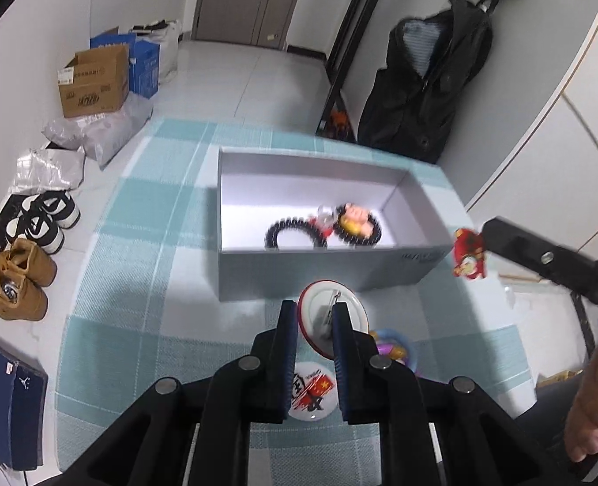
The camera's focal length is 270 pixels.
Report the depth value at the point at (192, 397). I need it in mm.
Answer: 69 millimetres
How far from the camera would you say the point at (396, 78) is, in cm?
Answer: 46.3 centimetres
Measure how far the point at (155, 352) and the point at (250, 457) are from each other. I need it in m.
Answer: 0.092 metres
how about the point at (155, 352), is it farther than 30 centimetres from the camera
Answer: no
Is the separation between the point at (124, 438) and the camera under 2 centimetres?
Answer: no
